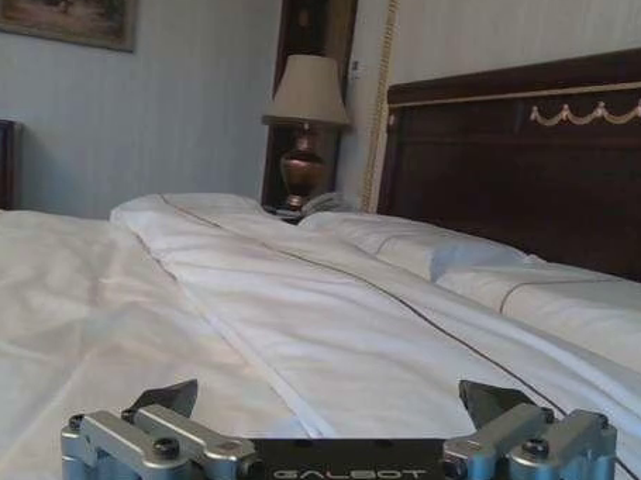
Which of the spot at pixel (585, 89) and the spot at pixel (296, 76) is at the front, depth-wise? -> The spot at pixel (585, 89).
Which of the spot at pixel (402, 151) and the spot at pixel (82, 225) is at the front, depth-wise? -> The spot at pixel (82, 225).
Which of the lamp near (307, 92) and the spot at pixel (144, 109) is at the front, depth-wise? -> The lamp near (307, 92).
